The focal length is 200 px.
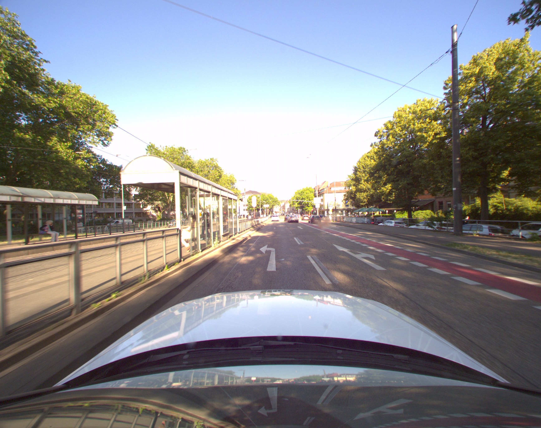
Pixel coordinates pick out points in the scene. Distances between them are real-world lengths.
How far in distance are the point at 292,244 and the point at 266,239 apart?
283 centimetres

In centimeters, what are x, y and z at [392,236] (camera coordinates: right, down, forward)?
(787, 155, 1344)

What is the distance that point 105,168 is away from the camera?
103 feet

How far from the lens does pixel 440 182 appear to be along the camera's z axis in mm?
22685

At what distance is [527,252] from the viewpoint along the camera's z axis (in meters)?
6.88

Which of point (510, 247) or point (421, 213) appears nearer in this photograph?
point (510, 247)

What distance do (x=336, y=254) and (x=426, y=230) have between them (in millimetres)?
12095

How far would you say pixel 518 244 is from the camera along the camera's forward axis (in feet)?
27.9

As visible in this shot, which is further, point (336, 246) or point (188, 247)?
point (336, 246)

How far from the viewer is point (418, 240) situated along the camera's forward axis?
1071 cm

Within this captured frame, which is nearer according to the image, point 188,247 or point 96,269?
point 96,269

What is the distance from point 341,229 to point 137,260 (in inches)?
695

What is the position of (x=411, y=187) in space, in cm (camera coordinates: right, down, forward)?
(1774, -327, 2623)

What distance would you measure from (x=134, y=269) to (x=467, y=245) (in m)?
11.9

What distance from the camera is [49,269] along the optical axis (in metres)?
6.55

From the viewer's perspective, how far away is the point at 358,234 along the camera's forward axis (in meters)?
15.1

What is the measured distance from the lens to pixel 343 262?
6409 millimetres

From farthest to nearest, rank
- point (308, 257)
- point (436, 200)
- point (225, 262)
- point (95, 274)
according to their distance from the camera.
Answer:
point (436, 200)
point (308, 257)
point (225, 262)
point (95, 274)

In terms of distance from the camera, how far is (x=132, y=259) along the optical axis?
20.2 ft

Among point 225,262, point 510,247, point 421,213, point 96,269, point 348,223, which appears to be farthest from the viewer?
point 421,213

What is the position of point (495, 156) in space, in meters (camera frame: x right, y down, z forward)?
(21.18, -5.35, 19.40)

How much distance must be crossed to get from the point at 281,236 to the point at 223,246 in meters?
5.94

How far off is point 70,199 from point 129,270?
39.5 ft
